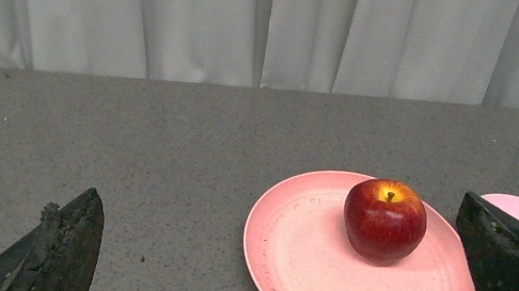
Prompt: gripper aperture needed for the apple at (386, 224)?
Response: roughly 3.0 inches

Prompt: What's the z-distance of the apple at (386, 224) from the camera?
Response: roughly 15.6 inches

